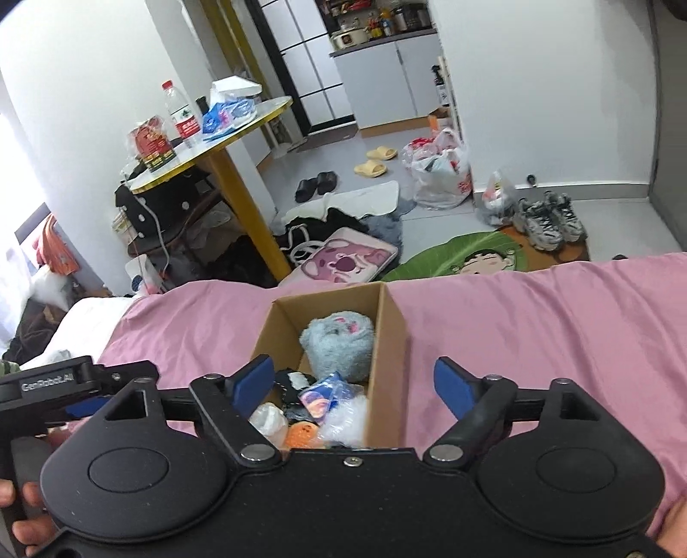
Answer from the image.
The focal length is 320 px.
From where this photo was taken, how far away is point column 600, row 396? No need to be exact.
roughly 9 inches
Compare the depth of point column 424, row 504 and point column 430, row 107; which is closer to the camera?
point column 424, row 504
Which is at a greater distance from the camera, point column 235, row 31 or point column 502, row 372?
point column 235, row 31
What's the camera's distance to point column 286, row 147? No need to be exact.
roughly 110 inches
Guess how far point column 522, row 182 is from the lens. No need to be exact.
roughly 45 inches
